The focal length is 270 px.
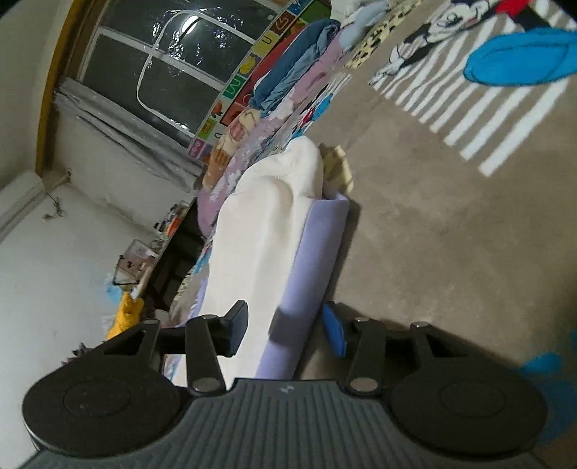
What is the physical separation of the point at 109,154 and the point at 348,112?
2236 millimetres

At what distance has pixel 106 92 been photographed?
1499mm

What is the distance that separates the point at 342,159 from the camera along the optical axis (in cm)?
27.4

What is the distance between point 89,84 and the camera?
1.446m

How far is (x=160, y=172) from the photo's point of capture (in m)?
1.756

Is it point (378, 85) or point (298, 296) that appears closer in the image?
point (298, 296)

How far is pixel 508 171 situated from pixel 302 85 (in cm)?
113.6

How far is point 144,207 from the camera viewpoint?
216.6 centimetres

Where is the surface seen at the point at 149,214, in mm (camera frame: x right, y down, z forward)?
(-1234, -261, 2216)

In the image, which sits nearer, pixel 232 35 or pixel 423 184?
pixel 423 184

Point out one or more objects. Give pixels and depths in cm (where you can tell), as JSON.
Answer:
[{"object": "white garment", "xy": [263, 224]}, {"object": "blue garment", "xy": [292, 72], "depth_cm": 102.0}, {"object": "window", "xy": [173, 72]}]

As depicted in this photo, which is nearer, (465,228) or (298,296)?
(465,228)

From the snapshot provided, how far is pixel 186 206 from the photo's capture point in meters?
2.090

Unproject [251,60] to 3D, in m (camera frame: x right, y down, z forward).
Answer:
(-0.204, -1.109, 1.343)

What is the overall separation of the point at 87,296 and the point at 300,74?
2.023 meters

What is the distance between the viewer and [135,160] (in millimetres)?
1718

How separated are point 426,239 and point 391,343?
0.209 feet

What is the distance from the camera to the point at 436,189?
0.419 ft
